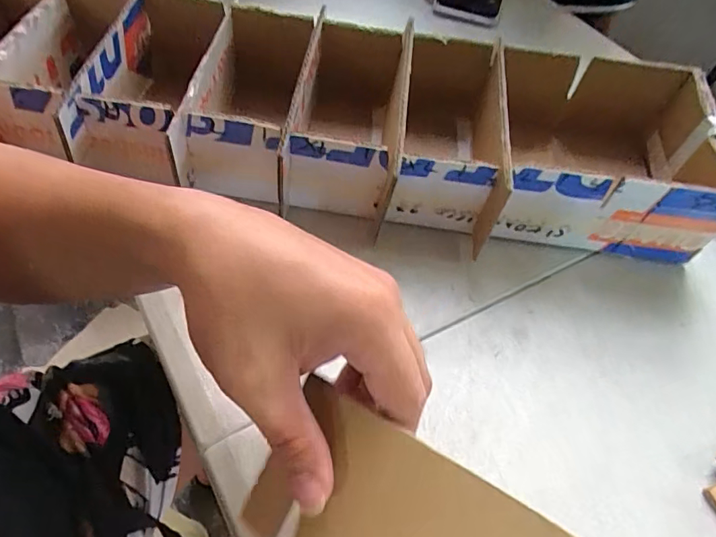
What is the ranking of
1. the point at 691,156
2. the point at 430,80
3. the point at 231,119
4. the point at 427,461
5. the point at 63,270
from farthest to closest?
the point at 430,80
the point at 691,156
the point at 231,119
the point at 63,270
the point at 427,461

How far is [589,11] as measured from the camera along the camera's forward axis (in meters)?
0.827

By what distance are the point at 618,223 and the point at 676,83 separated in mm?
170

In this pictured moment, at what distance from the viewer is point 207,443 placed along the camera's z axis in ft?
0.927

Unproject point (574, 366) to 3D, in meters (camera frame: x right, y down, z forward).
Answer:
(0.147, 0.067, 0.348)

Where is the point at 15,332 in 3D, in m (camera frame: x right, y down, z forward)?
(-0.818, 0.152, 1.132)

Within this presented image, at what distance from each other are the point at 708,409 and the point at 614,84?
282mm

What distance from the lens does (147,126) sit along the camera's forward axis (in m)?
0.343

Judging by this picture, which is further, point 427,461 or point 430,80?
point 430,80

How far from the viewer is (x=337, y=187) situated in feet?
1.232

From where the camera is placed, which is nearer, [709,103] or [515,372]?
[515,372]

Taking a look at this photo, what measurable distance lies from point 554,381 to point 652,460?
0.070 metres

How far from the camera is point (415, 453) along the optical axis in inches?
7.53

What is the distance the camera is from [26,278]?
0.249 meters

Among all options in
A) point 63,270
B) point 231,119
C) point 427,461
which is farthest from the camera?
point 231,119

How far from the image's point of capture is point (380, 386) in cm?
19.6

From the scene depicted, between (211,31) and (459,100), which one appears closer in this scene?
(211,31)

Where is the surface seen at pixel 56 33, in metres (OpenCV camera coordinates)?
(-0.260, -0.202, 0.415)

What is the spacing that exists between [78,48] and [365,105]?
277mm

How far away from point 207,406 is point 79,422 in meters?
0.225

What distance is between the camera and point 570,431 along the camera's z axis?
322 mm

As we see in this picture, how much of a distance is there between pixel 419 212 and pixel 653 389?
0.654ft

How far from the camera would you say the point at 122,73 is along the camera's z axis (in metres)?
0.407
